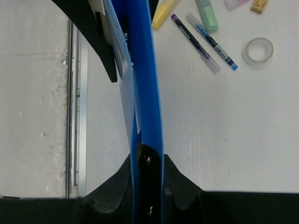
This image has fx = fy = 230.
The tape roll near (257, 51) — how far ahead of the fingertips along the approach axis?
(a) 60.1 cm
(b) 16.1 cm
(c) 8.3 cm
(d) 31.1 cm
d
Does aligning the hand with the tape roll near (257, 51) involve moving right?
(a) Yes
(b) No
a
